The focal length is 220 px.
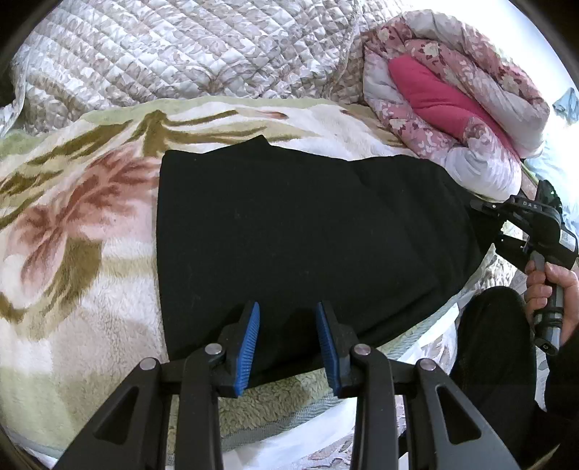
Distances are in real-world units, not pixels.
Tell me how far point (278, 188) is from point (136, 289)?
0.138m

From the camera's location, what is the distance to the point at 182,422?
42 mm

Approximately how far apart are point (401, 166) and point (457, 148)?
205 mm

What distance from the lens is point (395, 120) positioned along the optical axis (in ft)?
1.316

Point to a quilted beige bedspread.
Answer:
(181, 54)

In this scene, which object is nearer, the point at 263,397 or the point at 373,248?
the point at 263,397

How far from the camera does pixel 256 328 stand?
0.356ft

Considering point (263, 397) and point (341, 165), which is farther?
point (341, 165)

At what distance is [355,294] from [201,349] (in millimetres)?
112

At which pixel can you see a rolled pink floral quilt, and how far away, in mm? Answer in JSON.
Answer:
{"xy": [452, 109], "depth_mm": 281}

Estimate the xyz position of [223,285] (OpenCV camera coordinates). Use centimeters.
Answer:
(-3.8, 2.2, 13.0)

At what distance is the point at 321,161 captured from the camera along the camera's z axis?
234mm

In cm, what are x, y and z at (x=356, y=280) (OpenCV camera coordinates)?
(5.2, 2.4, 15.8)

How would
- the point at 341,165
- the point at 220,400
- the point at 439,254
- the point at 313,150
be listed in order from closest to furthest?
the point at 220,400 < the point at 439,254 < the point at 341,165 < the point at 313,150

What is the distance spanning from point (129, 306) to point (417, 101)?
0.584m

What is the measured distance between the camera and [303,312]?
135 mm

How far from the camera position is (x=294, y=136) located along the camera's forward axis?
0.897 ft

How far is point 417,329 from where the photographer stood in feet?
0.513

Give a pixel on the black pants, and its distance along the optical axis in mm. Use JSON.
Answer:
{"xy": [308, 231], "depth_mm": 171}

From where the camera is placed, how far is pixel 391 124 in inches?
16.17
